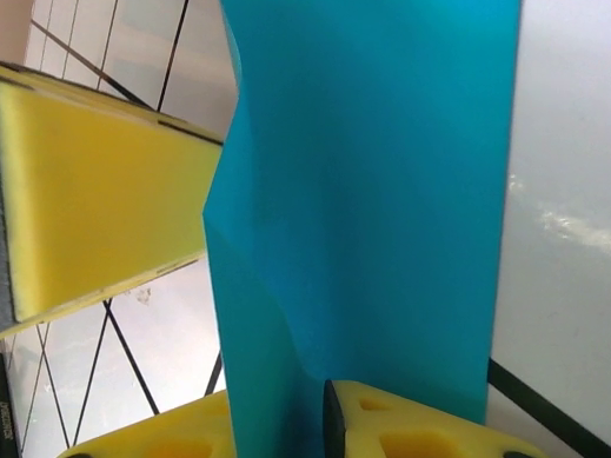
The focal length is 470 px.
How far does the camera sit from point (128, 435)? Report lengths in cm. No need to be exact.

The distance between the lens and point (128, 435) is 7 centimetres.

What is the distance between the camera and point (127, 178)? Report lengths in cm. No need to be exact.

In camera coordinates, point (127, 178) has a depth of 7 centimetres.

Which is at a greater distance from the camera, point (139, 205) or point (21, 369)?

Between point (139, 205) and point (21, 369), the one lying at greater depth is point (21, 369).

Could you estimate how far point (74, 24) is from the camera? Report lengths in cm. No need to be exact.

The camera is separated from point (74, 24) by 34 centimetres.

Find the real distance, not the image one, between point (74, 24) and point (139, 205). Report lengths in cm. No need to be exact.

A straight line from point (74, 24) to point (139, 205) would be 34 centimetres long.

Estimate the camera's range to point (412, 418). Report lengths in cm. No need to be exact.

From where the picture was taken, point (412, 418) is about 7 centimetres away.

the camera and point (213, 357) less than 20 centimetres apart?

yes

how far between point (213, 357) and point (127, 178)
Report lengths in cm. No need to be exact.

From point (213, 357) to point (127, 178) it is 9 centimetres.

